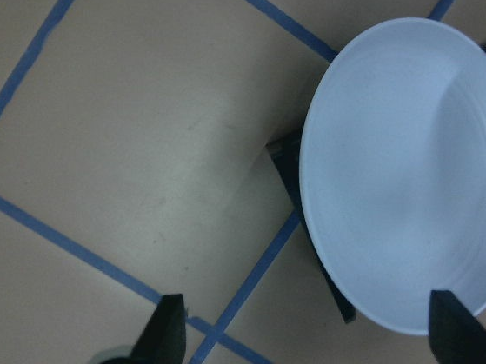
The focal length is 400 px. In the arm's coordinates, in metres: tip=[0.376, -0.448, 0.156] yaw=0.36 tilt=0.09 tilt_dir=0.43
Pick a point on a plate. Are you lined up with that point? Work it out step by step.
Plate: at (416, 162)
Going straight down, the gripper lands at: (271, 209)
Offset right in the picture ~ 0.107 m
Offset up in the picture ~ 0.039 m
Picture right, in the arm's axes = (cos(yaw), sin(yaw)) = (cos(0.36), sin(0.36)) = (0.936, 0.352)
Picture up, in the arm's axes = (-sin(yaw), cos(yaw)) = (-0.352, 0.936)
Move = offset right * picture right + offset up * picture up = 0.107 * (0.936, 0.352) + 0.039 * (-0.352, 0.936) = (0.086, 0.074) m
Target = tip + move = (0.376, -0.448) + (0.086, 0.074) = (0.462, -0.374) m
Distance to move = sqrt(0.086**2 + 0.074**2) = 0.113 m
Lined up (within 0.02 m)? 0.113 >= 0.02, so no
